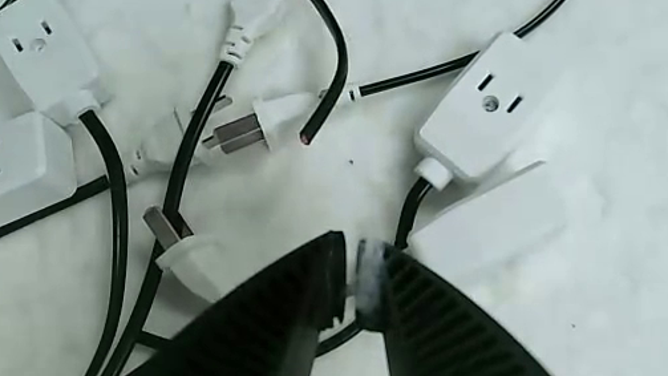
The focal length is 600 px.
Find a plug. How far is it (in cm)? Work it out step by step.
Position in the image: (36, 37)
Edges: (16, 80), (82, 37)
Size in pixels = √((82 − 16)² + (80 − 37)²) = 79 px
Physical size ≈ 2.8 cm
Depth = focal length × physical size / size in pixels = 600 × 2.8 / 79 = 21.3 cm
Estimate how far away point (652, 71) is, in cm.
22.0
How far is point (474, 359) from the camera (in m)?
0.096
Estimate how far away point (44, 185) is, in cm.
21.0
